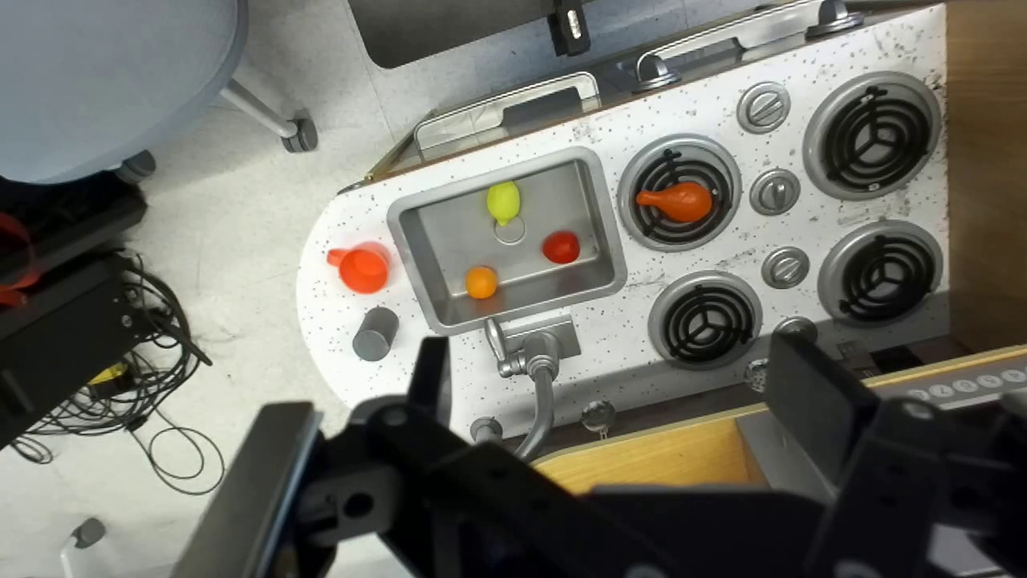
Input: Please work out how wide the orange cup located at (362, 262) is. [m] Round it. Answer in a sentence.
Output: The real width of the orange cup located at (362, 262) is roughly 0.05 meters.
Input: How far would I have to move to get from the faucet located at (533, 362) to the orange cup located at (362, 262) in a straight line? [m] Round it. Answer in a sentence.
Output: The vector from the faucet located at (533, 362) to the orange cup located at (362, 262) has a length of 0.22 meters.
